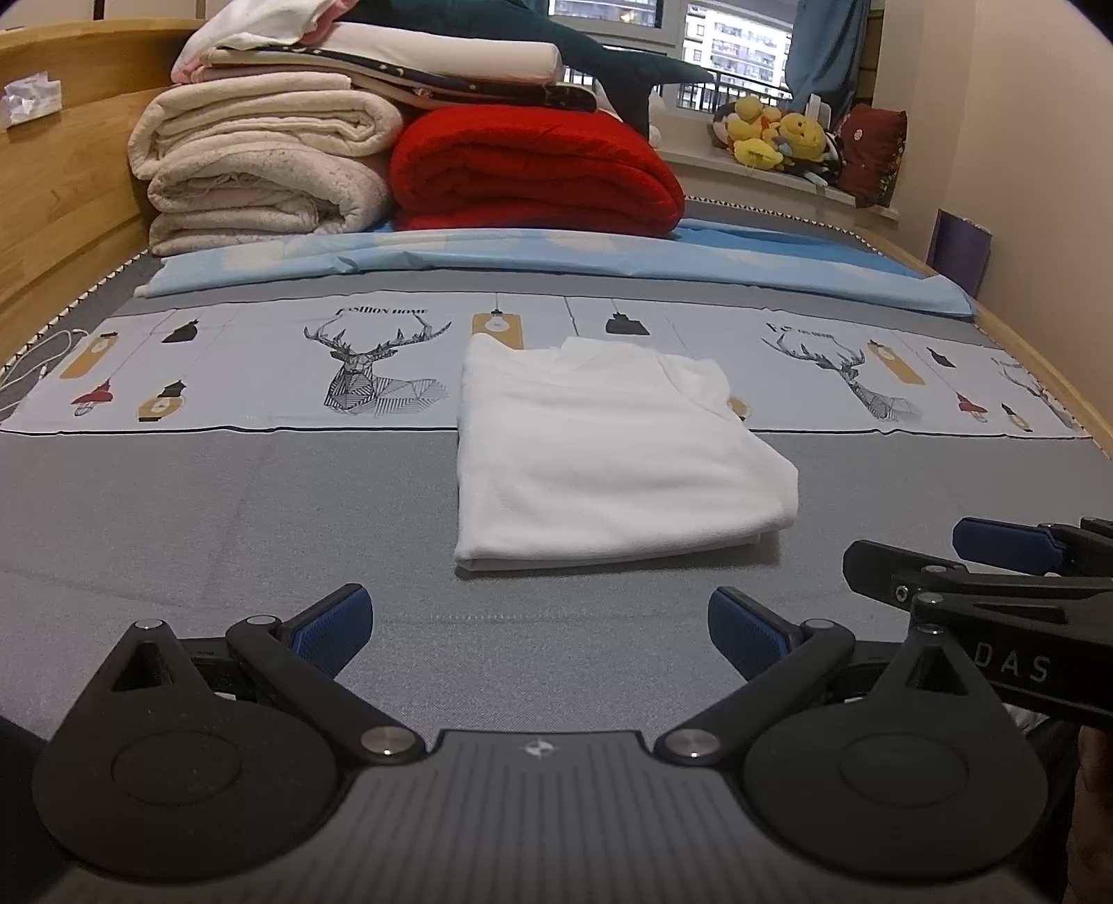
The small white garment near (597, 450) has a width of 0.249 m.
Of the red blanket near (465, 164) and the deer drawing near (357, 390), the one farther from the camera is the red blanket.
